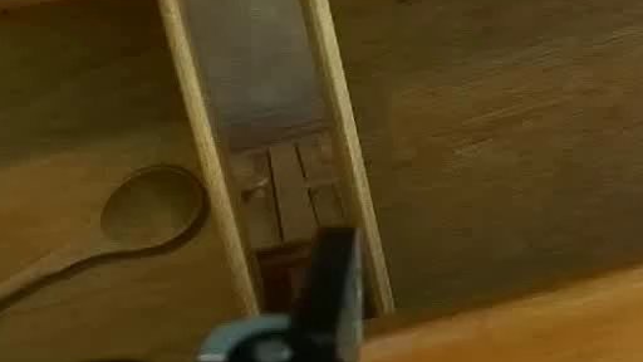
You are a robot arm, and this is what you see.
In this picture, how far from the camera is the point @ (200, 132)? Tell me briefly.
About 55.2 centimeters.
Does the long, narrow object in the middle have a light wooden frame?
Yes, it does.
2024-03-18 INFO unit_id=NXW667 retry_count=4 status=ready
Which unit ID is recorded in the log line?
NXW667
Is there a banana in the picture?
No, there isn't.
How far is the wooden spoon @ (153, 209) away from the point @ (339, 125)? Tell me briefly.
Around 17.5 centimeters.
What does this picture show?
A wooden spoon lies on a wooden surface beside a long, narrow wood-framed object, with a blurry dark gripper part in the foreground.
